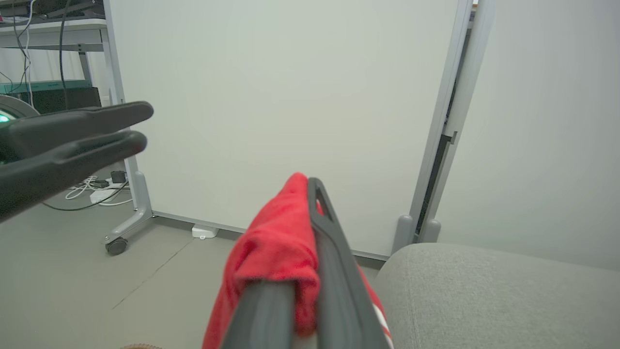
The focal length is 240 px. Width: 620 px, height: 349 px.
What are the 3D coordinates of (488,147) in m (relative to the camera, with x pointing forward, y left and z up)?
(0.586, -0.457, 0.066)

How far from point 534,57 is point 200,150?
0.924 metres

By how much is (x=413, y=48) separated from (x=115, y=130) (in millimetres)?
617

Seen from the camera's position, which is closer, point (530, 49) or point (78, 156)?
point (78, 156)

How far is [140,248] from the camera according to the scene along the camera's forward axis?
84.9cm

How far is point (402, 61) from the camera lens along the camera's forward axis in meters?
0.566

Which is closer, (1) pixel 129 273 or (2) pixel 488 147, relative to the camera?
(2) pixel 488 147

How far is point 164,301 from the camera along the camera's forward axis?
0.662m

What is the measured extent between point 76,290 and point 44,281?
12.9cm

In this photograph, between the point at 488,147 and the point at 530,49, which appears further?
the point at 488,147

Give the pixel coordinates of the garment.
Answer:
(276,252)

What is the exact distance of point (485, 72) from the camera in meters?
0.530

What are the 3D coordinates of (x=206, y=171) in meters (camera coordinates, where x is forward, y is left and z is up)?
(0.816, 0.346, 0.006)

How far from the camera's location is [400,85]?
1.924 feet

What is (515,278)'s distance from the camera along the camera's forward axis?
1.076 ft

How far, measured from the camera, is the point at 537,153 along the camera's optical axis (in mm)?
561

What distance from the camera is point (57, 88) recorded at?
1.424m

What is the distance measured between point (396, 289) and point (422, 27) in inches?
21.86

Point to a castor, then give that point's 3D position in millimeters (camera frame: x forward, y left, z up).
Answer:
(116, 246), at (805, 662, -253)
